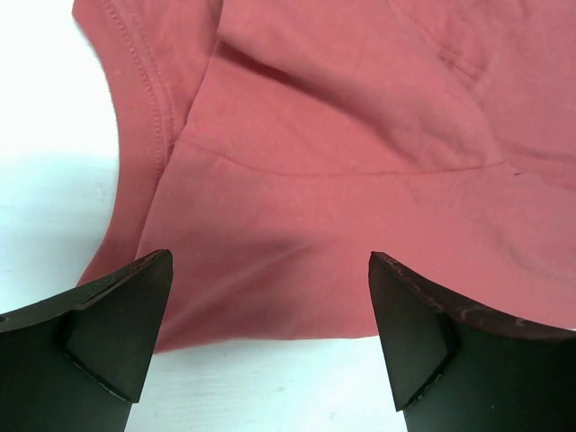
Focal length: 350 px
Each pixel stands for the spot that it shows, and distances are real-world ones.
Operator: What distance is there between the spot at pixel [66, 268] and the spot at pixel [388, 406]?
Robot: 24.2 cm.
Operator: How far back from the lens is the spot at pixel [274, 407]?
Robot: 24.1 cm.
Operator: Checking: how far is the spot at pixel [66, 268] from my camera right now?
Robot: 19.3 cm.
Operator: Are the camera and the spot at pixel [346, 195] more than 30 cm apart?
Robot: No.
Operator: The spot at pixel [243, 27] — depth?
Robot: 19.0 cm.
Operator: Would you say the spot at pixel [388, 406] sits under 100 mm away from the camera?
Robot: No.
